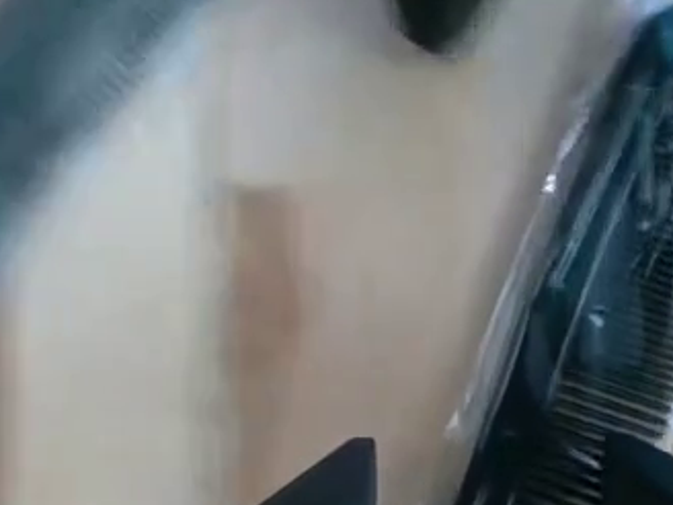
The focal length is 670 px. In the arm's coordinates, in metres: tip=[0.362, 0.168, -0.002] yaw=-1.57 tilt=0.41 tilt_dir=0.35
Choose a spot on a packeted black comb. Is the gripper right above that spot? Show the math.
Packeted black comb: pixel (610, 366)
Spot straight below the gripper: (500, 458)
Gap right in the image ≈ 0.017 m
Gap up in the image ≈ 0.015 m
Image right, in the arm's axes = (cos(yaw), sin(yaw)) = (cos(-1.57), sin(-1.57)) = (0.001, -1.000)
Image up, in the arm's axes = (-sin(yaw), cos(yaw)) = (1.000, 0.001)
Move = gap right · image right + gap up · image up = 0.017 · (0.001, -1.000) + 0.015 · (1.000, 0.001) = (0.015, -0.017) m
Target = tip + move = (0.362, 0.168) + (0.015, -0.017) = (0.377, 0.151) m
Length of the move = √(0.015² + (-0.017)²) = 0.023 m
Lined up (within 0.02 m)? 0.023 ≥ 0.02, so no
